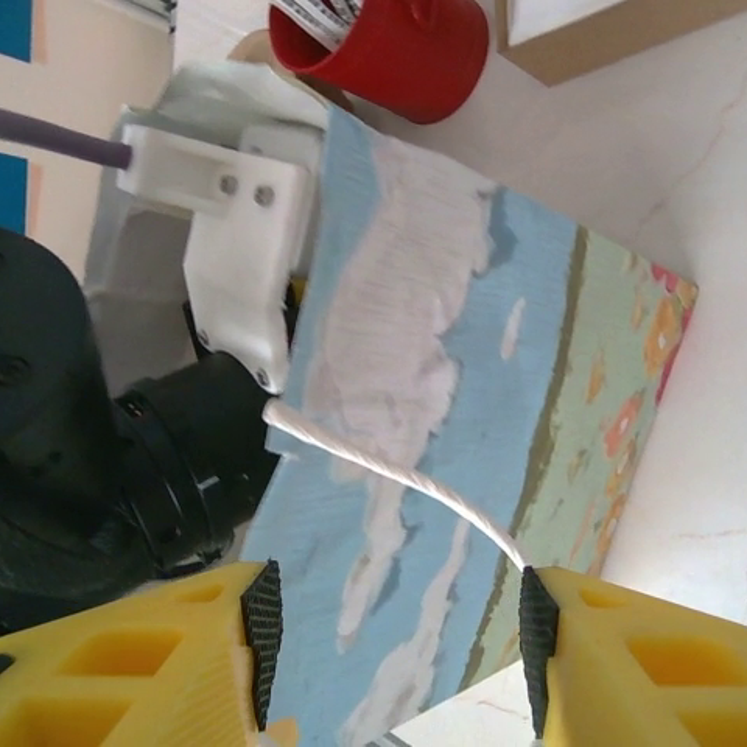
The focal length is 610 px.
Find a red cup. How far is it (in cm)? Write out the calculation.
Position in the image: (411, 55)
Edge pixels: (280, 62), (484, 62)
Apparent span = 484 - 280 = 204 px
Physical span ≈ 13.7 cm
Depth = focal length * physical span / apparent span = 610 * 13.7 / 204 = 41.0 cm
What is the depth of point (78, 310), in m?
0.114
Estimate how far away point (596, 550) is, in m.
0.342
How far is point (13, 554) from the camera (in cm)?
13.0
